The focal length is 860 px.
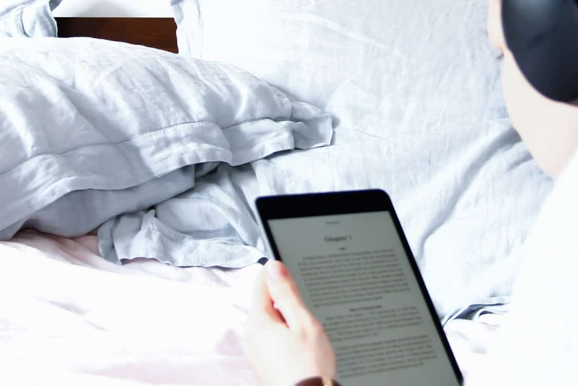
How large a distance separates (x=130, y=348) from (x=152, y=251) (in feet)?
1.16

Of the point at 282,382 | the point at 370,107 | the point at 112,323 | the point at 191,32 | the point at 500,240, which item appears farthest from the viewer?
the point at 191,32

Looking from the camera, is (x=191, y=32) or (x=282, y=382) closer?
(x=282, y=382)

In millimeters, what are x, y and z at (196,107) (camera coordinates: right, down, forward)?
(-135, -125, 1271)

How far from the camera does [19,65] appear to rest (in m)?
1.22

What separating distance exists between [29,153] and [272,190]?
1.11 ft

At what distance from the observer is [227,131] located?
4.29 ft

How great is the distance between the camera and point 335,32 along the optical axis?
142cm

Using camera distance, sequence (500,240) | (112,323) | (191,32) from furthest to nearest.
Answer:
(191,32), (500,240), (112,323)

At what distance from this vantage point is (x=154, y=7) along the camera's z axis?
1.82 m

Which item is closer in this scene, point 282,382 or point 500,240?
point 282,382

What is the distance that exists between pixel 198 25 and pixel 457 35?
0.55 meters

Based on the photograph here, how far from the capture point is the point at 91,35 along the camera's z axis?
5.87 ft

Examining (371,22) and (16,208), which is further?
(371,22)

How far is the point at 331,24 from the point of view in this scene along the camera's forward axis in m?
1.42

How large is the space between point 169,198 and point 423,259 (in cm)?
39

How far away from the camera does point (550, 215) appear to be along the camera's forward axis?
44 cm

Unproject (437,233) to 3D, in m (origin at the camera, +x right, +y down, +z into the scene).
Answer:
(0.20, 0.06, 1.18)

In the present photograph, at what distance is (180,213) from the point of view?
1259 millimetres

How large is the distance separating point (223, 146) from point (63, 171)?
236 millimetres

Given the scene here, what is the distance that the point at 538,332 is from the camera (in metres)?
0.43

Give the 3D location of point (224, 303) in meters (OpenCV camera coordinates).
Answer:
(-0.07, 0.13, 1.02)

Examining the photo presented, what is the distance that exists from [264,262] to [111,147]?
26 centimetres
